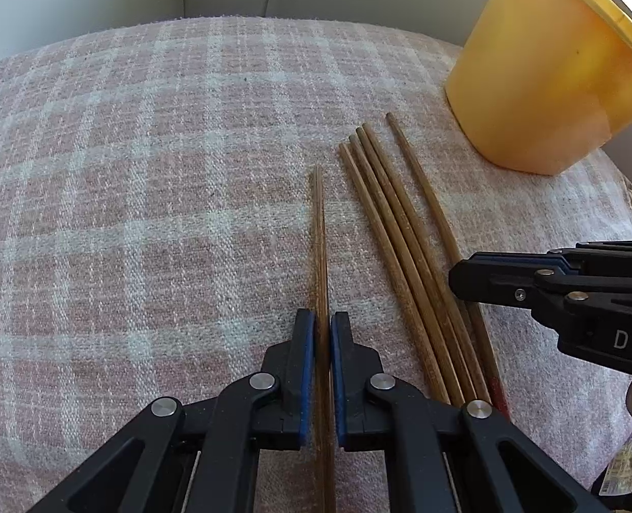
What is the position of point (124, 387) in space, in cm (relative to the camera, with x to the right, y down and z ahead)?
(-7.4, 5.1, 9.7)

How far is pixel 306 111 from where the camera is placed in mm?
157

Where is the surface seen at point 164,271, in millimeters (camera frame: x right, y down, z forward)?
(-60, 7, 116)

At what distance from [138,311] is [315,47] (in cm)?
19.1

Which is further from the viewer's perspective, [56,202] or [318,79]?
[318,79]

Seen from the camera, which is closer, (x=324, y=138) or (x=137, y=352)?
(x=137, y=352)

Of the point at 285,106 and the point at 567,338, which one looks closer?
the point at 567,338

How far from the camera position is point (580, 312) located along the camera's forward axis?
7.9 cm

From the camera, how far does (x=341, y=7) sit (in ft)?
0.928

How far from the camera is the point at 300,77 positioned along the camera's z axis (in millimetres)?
165

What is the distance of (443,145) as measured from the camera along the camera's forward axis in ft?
0.563

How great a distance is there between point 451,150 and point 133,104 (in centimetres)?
18.9

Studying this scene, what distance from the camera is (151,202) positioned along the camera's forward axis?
12.4 cm

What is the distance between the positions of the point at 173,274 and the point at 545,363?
199 mm

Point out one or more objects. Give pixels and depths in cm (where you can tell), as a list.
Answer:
- yellow tub (547,88)
- pink checked cloth (114,200): 12.0 cm

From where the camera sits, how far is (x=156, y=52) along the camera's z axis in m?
0.151

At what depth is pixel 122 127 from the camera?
0.435 ft

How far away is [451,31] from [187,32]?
282 millimetres
